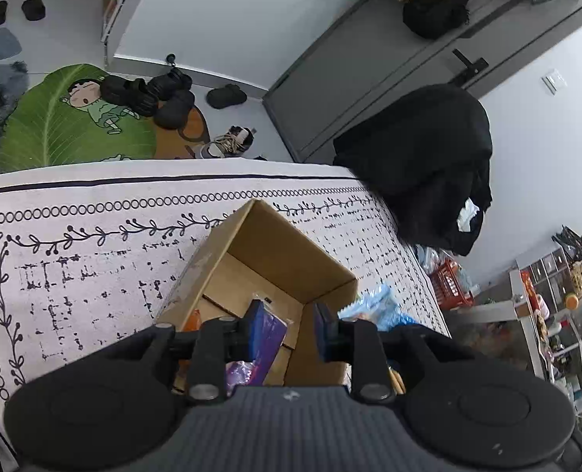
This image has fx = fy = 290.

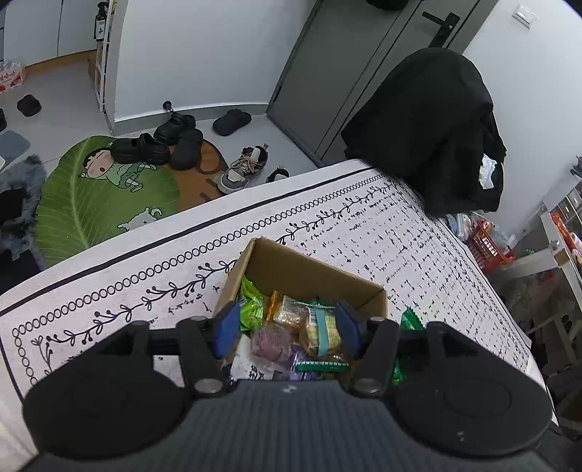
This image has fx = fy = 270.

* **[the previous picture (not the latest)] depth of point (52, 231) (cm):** 20.9
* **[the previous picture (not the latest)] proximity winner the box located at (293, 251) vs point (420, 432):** point (420, 432)
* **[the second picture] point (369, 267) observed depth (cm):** 40.6
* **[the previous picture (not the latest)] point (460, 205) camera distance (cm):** 64.8
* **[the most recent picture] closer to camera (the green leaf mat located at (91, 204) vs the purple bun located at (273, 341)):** purple bun
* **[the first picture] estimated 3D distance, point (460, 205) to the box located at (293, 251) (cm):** 54.9
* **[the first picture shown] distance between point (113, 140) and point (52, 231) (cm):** 72.9
